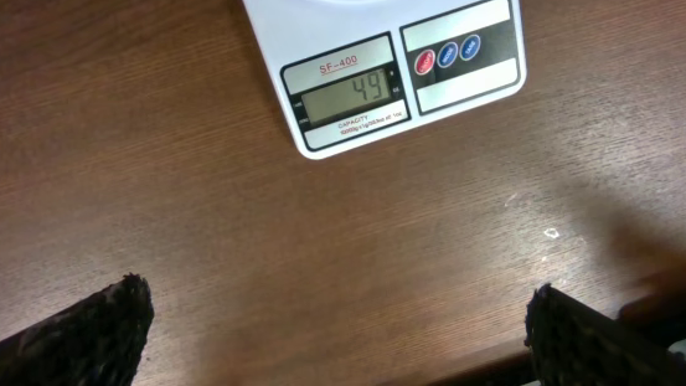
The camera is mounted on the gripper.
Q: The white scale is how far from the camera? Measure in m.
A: About 0.234 m.
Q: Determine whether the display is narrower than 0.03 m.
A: yes
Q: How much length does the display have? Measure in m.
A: I'd put the display at 0.051 m.
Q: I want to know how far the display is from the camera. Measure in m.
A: Its depth is about 0.244 m.
